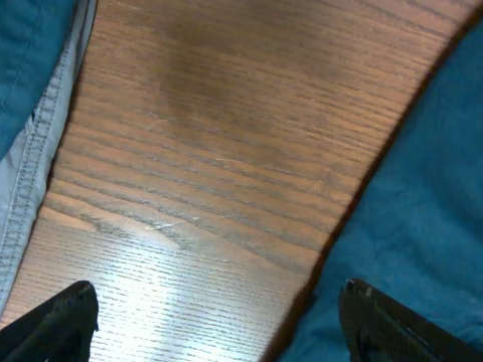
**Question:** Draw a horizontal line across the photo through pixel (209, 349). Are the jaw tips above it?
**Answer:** Yes.

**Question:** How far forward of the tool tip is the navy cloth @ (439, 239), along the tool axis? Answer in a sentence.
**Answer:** In the gripper's forward direction, the gap from the tips to the navy cloth @ (439, 239) measures 13.3 centimeters.

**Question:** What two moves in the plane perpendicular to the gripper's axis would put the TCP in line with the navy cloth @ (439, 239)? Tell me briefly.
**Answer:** Go 16.9 centimeters to the right and 7.7 centimeters down.

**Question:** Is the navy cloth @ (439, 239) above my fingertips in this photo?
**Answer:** Yes.

